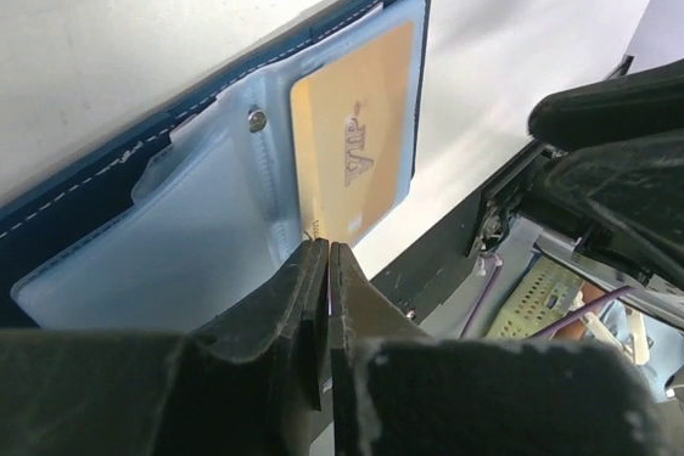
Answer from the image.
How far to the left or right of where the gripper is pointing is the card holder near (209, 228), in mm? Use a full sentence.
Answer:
Laterally, the card holder near (209, 228) lies away from the gripper tips by 31mm left.
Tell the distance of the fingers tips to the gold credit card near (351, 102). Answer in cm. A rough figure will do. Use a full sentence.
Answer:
The gold credit card near (351, 102) sits 5cm from the gripper's fingertips.
